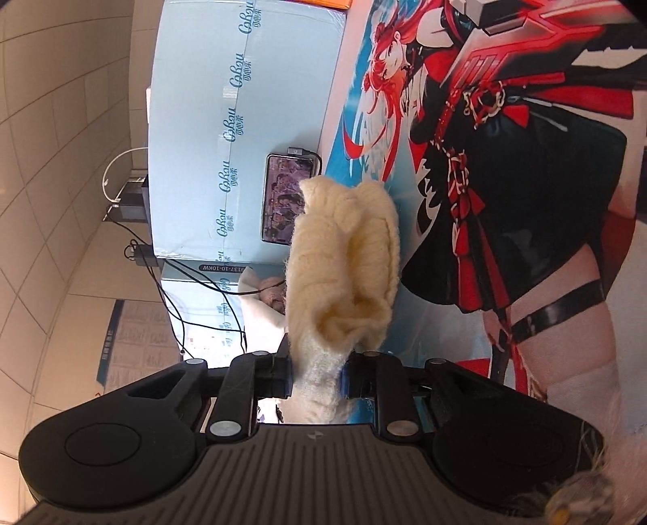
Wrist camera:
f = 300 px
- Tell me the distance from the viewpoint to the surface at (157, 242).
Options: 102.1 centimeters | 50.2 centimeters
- 50.2 centimeters
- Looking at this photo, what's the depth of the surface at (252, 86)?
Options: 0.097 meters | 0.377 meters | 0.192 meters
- 0.377 meters
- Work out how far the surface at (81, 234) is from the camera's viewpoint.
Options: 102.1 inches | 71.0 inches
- 102.1 inches
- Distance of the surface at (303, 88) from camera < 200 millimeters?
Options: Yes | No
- No
